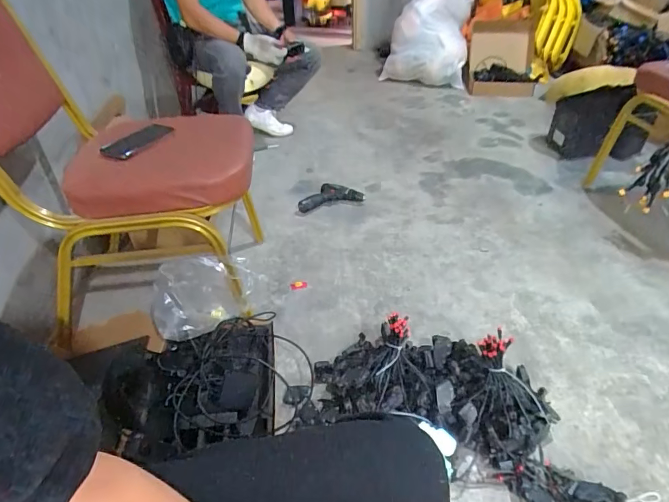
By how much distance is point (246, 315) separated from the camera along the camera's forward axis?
3.307ft

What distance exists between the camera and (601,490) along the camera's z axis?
782mm

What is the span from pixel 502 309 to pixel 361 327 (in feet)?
1.339

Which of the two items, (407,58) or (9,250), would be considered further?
(407,58)

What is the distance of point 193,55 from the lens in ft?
4.987

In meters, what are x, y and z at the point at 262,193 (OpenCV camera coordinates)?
(-0.291, -0.230, 1.682)

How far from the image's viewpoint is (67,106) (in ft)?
3.259

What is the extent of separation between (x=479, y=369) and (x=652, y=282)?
2.432 feet

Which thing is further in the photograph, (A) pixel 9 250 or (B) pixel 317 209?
(B) pixel 317 209

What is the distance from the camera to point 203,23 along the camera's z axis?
52.65 inches

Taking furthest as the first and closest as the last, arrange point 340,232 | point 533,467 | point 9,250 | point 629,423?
point 340,232 > point 9,250 > point 629,423 > point 533,467

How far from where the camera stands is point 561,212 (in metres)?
1.590

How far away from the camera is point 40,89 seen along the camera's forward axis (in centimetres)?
90.0

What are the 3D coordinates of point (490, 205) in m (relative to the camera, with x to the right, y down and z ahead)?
(0.613, -0.179, 1.652)

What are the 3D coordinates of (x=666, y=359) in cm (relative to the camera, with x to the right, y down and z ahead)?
(82.8, 27.0, 104.5)

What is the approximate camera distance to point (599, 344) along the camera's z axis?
108.4cm

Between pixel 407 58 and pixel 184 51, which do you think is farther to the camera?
pixel 407 58

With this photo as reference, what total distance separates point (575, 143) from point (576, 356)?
1307 millimetres

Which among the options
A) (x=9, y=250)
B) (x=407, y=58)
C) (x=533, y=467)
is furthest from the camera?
(x=407, y=58)

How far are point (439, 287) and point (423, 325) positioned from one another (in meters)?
0.153

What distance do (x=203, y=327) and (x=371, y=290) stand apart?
525 mm

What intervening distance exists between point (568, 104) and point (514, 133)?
300 millimetres

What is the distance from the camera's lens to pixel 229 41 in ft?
4.461
